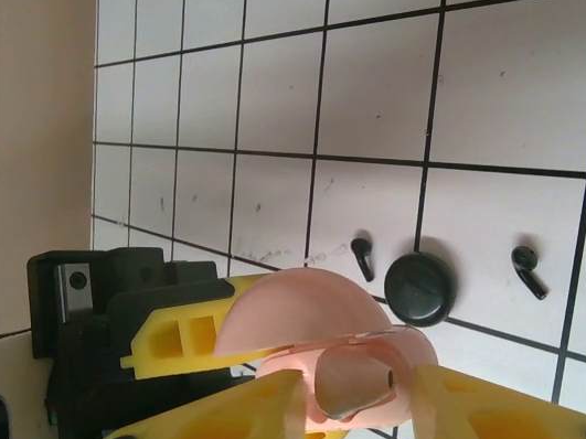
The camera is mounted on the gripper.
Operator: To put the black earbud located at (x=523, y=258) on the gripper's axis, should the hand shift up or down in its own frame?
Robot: down
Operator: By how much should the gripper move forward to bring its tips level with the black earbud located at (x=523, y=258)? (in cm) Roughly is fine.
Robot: 15
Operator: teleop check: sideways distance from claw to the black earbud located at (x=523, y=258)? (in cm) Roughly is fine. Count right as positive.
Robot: 10
